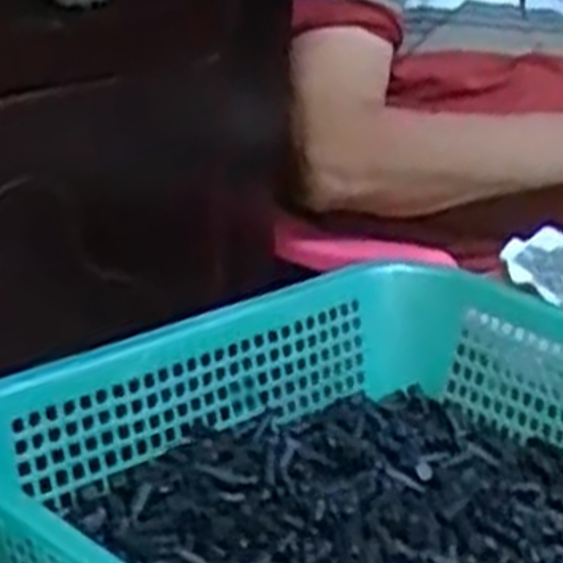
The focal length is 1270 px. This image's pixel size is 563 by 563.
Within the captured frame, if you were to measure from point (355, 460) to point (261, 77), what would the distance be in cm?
41.2

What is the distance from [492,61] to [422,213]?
0.724 feet

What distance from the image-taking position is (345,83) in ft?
3.584

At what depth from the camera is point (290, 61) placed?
1.053 m

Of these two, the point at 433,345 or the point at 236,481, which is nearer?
the point at 236,481

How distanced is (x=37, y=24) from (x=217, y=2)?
161mm

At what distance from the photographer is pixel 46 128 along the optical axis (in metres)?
0.875

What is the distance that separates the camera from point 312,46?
3.571 ft

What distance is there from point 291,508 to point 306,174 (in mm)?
518

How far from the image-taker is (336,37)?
43.43 inches

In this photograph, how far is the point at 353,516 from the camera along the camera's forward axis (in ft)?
1.977

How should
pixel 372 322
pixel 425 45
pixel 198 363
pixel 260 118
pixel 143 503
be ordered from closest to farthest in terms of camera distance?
pixel 143 503, pixel 198 363, pixel 372 322, pixel 260 118, pixel 425 45

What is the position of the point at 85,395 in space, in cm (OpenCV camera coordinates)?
(-10.3, 6.0, 66.6)

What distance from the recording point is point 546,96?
1266mm

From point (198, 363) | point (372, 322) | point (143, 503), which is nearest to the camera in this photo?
point (143, 503)

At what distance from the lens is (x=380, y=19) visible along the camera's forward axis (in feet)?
3.787

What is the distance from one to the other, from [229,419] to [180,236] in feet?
0.957

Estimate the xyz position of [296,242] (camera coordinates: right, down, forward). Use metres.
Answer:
(0.013, -0.033, 1.093)

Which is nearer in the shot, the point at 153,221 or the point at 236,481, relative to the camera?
the point at 236,481

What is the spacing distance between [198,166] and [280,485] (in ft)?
1.323

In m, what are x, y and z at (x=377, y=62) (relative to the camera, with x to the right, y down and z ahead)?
(0.082, -0.185, 1.107)

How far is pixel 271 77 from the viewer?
1.023 meters

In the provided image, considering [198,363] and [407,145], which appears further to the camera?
[407,145]
